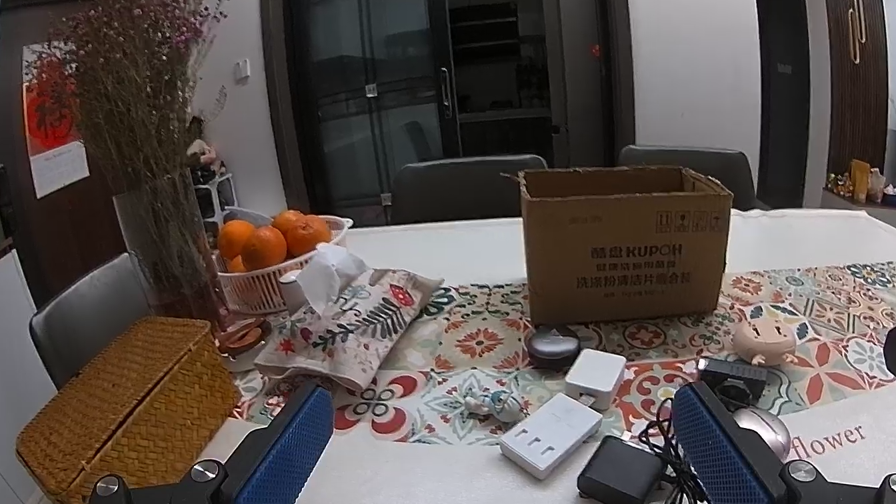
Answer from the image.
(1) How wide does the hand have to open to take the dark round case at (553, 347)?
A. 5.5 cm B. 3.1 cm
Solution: A
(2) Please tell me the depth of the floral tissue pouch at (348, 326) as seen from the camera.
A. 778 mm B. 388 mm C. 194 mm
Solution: B
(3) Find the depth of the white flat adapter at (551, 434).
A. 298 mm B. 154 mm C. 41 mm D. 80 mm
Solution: A
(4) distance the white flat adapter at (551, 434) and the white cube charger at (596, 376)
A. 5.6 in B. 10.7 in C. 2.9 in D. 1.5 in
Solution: C
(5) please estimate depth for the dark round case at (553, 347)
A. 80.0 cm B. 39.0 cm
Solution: B
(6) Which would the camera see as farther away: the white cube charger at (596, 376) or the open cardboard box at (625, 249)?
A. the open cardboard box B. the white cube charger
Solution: A
